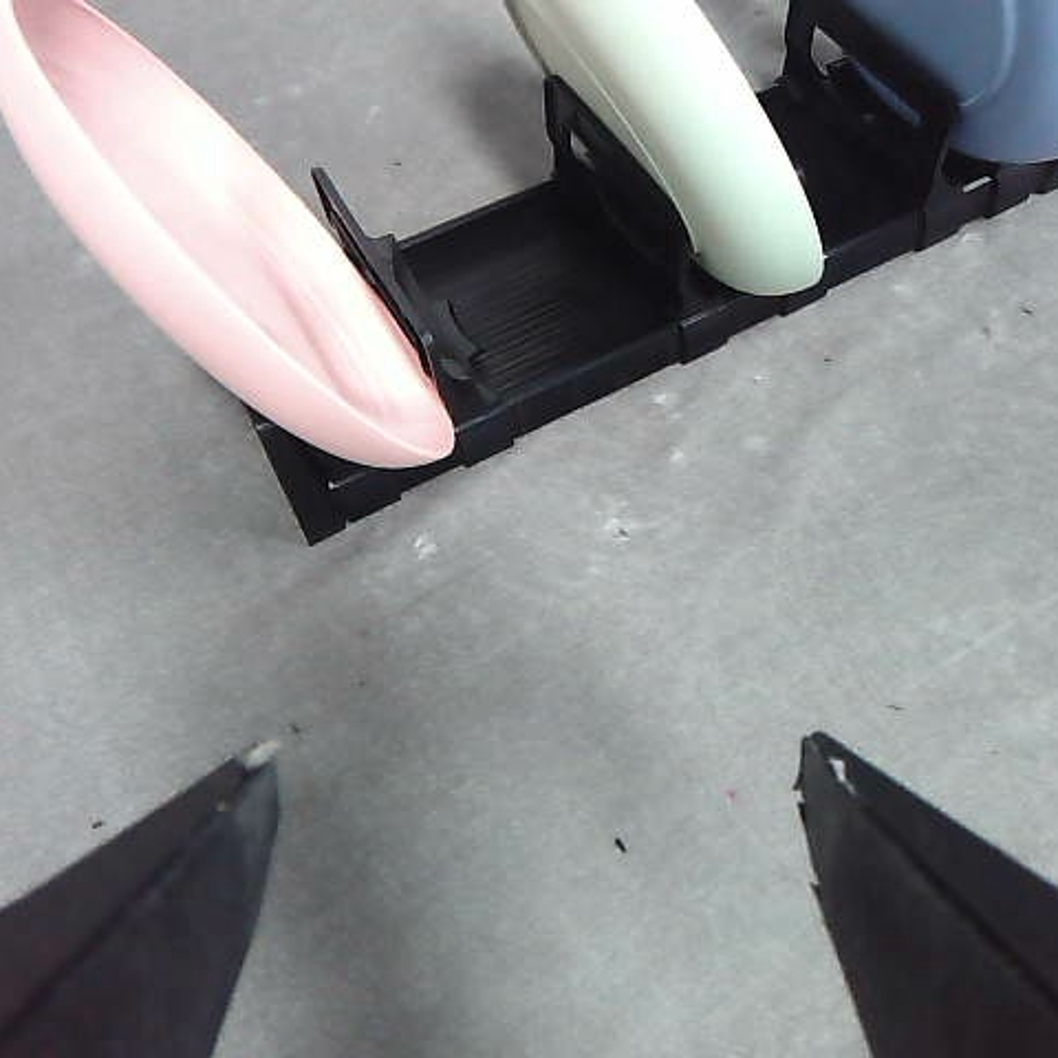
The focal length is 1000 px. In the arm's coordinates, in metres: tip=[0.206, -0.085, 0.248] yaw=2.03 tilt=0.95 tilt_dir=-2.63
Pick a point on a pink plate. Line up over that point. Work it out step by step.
Pink plate: at (327, 325)
Where the gripper would land: (597, 1032)
Offset right in the image ~ -0.092 m
Offset up in the image ~ 0.229 m
Image right, in the arm's axes = (cos(yaw), sin(yaw)) = (cos(2.03), sin(2.03)) = (-0.443, 0.896)
Image up, in the arm's axes = (-sin(yaw), cos(yaw)) = (-0.896, -0.443)
Move = offset right * image right + offset up * image up = -0.092 * (-0.443, 0.896) + 0.229 * (-0.896, -0.443) = (-0.164, -0.184) m
Goal = tip + move = (0.206, -0.085) + (-0.164, -0.184) = (0.042, -0.269) m
Distance to move = sqrt((-0.164)**2 + (-0.184)**2) = 0.246 m
Already lined up (within 0.02 m)? 0.246 >= 0.02, so no
